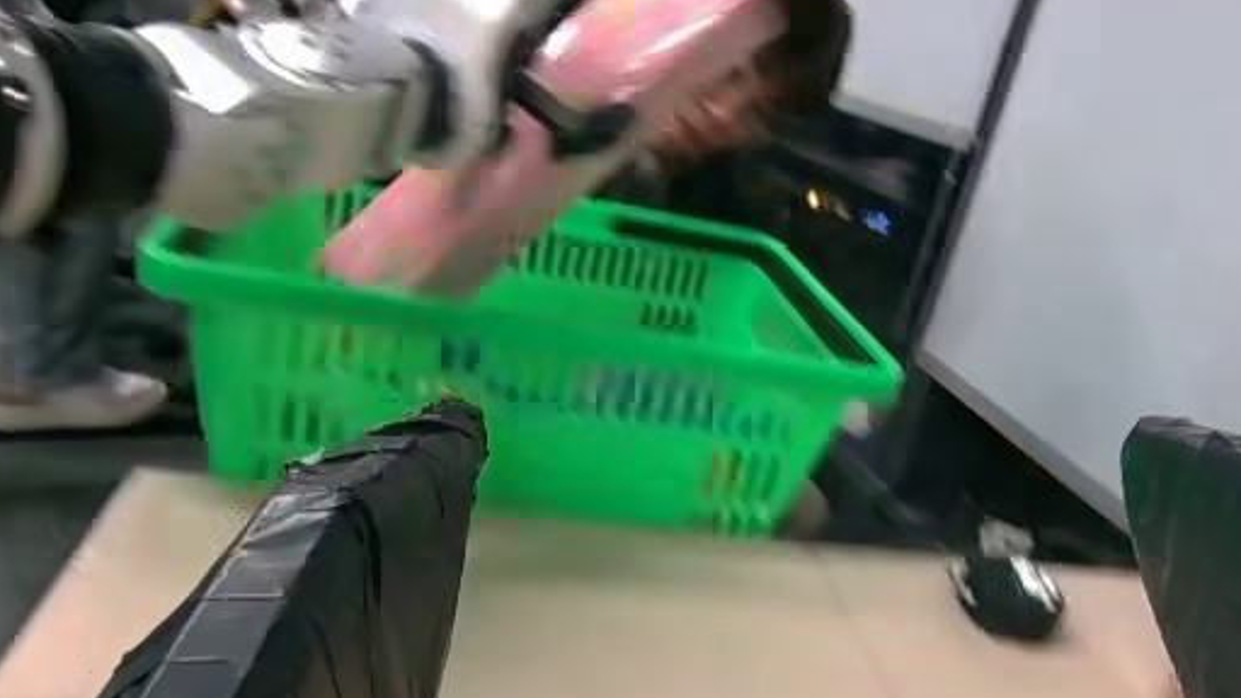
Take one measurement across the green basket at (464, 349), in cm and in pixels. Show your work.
True size ~ 38.8 cm
Endpoints: (192, 325), (894, 388)
Size in the image = sqrt((894 - 192)**2 + (388 - 325)**2) = 705 px
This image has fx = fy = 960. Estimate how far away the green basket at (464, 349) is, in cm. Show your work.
Distance = focal length * true size / size in the image = 960 * 38.8 / 705 = 52.8 cm
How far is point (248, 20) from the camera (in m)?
0.343
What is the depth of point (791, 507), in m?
0.609
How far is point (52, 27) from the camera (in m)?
0.281
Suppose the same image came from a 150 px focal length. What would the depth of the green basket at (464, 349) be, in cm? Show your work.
Distance = focal length * true size / size in the image = 150 * 38.8 / 705 = 8.3 cm
